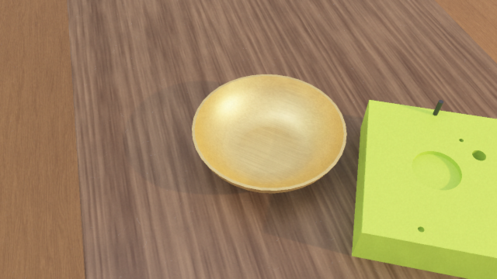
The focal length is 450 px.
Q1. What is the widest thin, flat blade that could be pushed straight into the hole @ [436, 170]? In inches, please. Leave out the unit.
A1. 1.9

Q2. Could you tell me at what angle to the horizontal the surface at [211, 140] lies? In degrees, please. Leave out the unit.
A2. 43

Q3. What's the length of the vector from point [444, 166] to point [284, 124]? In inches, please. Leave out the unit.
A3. 7.3

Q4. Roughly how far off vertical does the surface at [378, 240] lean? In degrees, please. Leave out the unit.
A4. 0

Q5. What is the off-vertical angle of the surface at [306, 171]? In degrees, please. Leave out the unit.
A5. 56

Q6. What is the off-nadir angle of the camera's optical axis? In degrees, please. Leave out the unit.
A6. 40

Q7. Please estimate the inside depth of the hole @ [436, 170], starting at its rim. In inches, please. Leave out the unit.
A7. 0.2

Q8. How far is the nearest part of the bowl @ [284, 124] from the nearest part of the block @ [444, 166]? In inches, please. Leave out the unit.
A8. 0.8

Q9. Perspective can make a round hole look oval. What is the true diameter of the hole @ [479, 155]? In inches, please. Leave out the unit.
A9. 0.5

